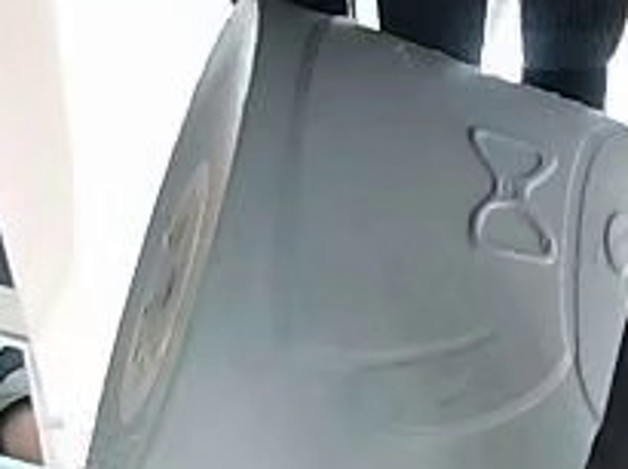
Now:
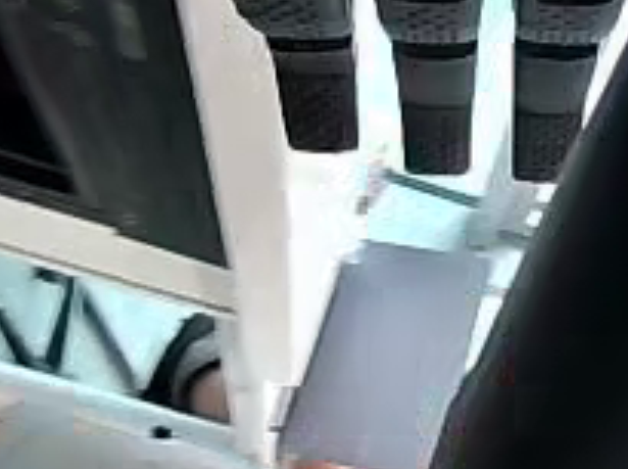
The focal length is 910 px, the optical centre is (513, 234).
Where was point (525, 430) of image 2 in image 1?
on the gripper
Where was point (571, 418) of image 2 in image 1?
on the gripper
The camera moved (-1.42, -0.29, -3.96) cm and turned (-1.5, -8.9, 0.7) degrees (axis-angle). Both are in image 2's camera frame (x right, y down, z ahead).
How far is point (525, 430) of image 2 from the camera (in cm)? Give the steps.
Match in image 1: it moves with the camera, so can't triangulate
Depth by eye ~ 5.8 cm
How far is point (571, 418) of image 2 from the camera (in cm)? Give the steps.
Match in image 1: it moves with the camera, so can't triangulate
Depth by eye ~ 5.5 cm
